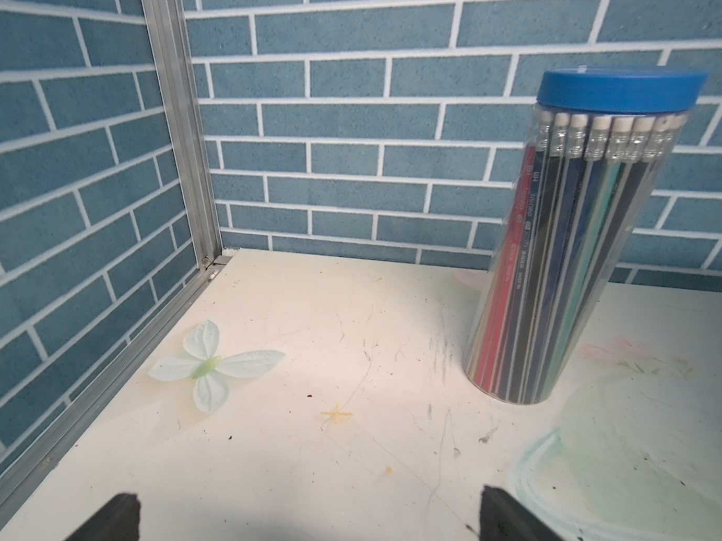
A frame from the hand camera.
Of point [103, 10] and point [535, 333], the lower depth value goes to point [535, 333].
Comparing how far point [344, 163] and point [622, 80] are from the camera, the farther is point [344, 163].
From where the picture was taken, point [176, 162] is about 16.8 inches away.
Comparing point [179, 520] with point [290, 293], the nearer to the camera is point [179, 520].
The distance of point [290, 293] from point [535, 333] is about 9.6 inches.
